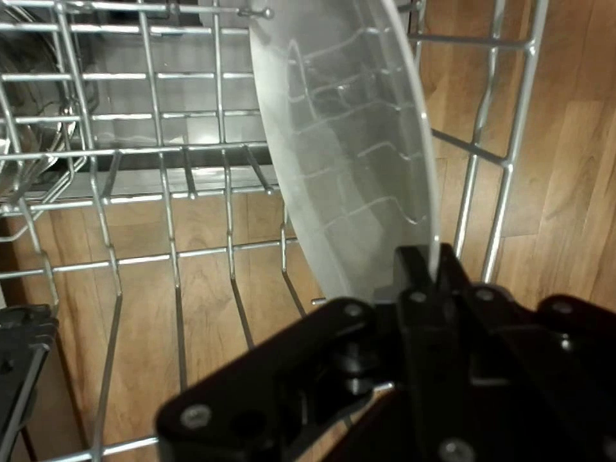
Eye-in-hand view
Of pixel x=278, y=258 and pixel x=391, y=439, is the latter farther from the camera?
nope
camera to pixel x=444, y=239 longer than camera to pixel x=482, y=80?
yep
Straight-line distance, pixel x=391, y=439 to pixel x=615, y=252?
59.3 in
